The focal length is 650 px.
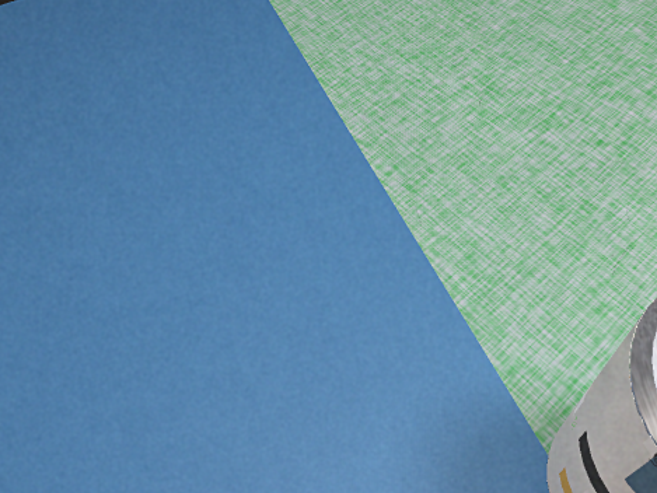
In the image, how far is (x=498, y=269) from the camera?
0.309m

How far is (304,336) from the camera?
0.301m

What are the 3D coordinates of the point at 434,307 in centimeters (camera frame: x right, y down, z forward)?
(4.9, 2.8, 30.2)

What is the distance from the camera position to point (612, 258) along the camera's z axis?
306mm

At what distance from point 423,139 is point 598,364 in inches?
5.84

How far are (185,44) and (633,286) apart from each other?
29.5cm

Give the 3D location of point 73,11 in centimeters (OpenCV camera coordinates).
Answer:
(-16.6, -15.3, 43.6)

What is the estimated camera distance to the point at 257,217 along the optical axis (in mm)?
338

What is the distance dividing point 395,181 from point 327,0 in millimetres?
152

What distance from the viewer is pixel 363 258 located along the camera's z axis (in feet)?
1.047

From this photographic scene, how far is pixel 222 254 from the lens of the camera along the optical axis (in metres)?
0.328

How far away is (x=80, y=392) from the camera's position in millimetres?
299

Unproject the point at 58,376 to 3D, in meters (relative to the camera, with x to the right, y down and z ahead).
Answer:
(-0.121, 0.058, 0.304)

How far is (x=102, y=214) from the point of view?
34.8cm

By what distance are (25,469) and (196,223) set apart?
13.2 cm

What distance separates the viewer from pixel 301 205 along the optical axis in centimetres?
33.9

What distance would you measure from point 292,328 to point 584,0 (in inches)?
10.96
